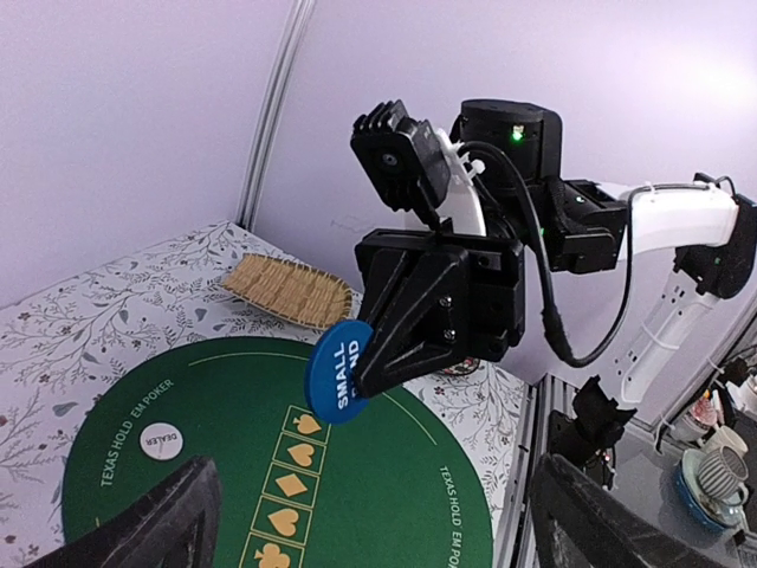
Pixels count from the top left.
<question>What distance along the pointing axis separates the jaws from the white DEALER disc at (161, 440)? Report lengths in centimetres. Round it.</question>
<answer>Roughly 19 cm.</answer>
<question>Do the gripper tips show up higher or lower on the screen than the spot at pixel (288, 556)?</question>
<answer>In the image, the gripper tips appear higher than the spot at pixel (288, 556).</answer>
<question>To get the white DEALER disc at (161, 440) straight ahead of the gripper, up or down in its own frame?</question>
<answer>It's down in the gripper's frame.</answer>
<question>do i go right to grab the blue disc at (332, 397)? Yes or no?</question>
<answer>No</answer>
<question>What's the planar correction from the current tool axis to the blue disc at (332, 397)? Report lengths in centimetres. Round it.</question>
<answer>Move 2 cm left and 3 cm down.</answer>
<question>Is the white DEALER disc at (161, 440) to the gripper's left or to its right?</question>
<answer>Left, that's it.</answer>
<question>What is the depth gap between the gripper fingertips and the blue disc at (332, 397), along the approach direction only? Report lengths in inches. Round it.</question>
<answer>Close to 3 in.</answer>
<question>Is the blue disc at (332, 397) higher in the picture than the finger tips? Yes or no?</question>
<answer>Yes.</answer>
